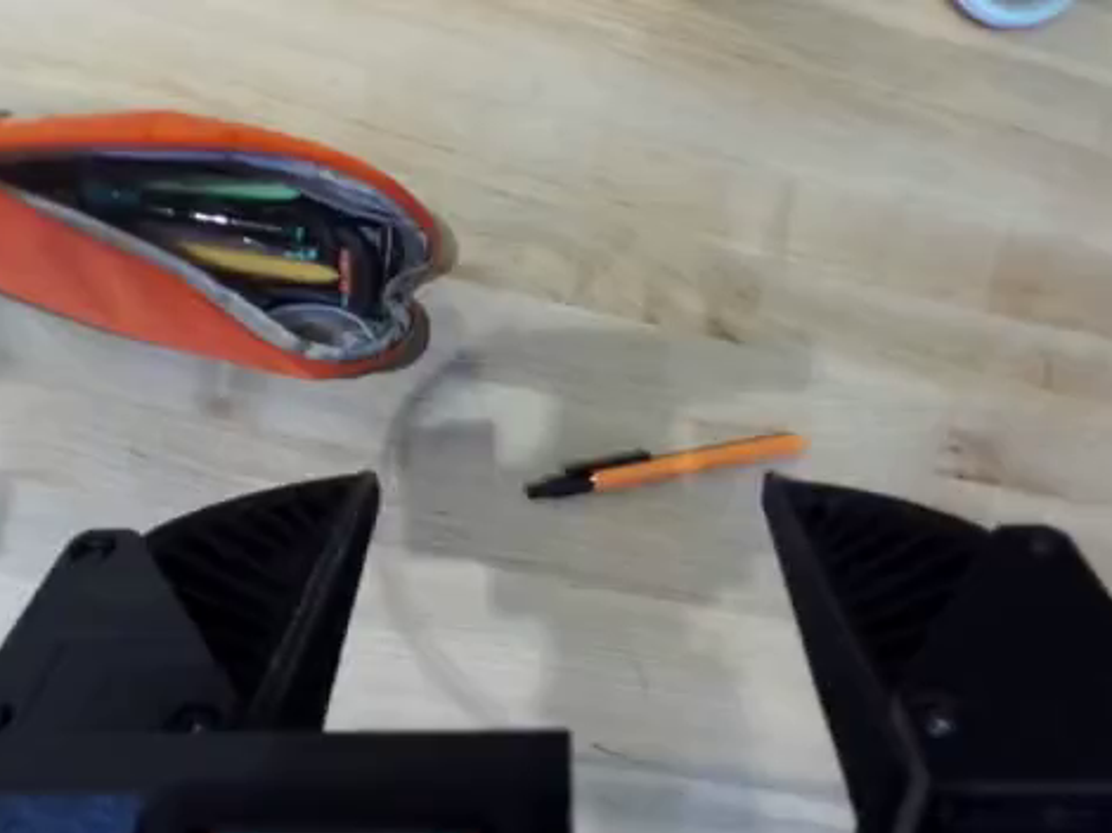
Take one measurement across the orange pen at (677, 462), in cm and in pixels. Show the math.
Physical size ≈ 14.5 cm
Endpoints: (527, 487), (805, 441)
Apparent size = sqrt((805 - 527)^2 + (487 - 441)^2) = 282 px
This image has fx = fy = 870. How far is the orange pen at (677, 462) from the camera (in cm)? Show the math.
Distance from the camera = focal length * physical size / apparent size = 870 * 14.5 / 282 = 44.7 cm
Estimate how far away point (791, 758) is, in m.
0.452
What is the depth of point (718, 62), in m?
0.441
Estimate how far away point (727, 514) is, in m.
0.446
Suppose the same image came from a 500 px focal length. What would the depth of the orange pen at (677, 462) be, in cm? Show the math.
Distance from the camera = focal length * physical size / apparent size = 500 * 14.5 / 282 = 25.7 cm
